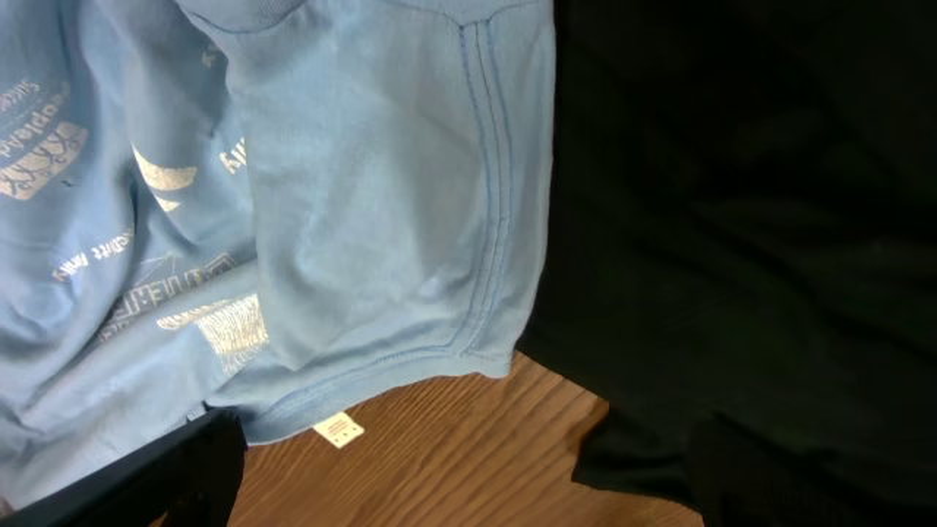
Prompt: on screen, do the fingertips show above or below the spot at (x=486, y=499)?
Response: Above

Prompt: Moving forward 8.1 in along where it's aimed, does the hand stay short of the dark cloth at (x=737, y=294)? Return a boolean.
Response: False

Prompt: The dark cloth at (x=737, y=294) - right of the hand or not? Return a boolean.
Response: True

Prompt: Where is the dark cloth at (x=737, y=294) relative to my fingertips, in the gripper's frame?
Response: Right by 4.5 in / down by 0.9 in / forward by 4.1 in

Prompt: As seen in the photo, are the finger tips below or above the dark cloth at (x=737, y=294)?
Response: Below

